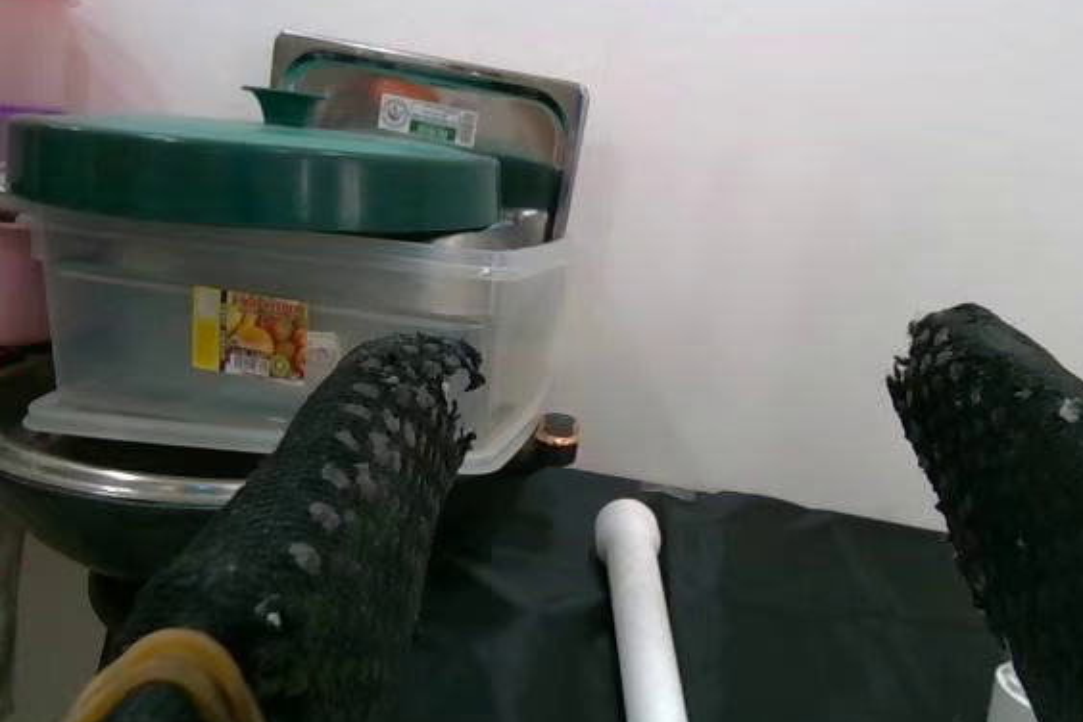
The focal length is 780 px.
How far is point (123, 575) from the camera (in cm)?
46.9
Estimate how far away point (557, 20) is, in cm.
70.9
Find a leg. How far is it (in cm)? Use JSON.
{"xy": [648, 661], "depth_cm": 42.9}
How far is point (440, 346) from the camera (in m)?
0.094
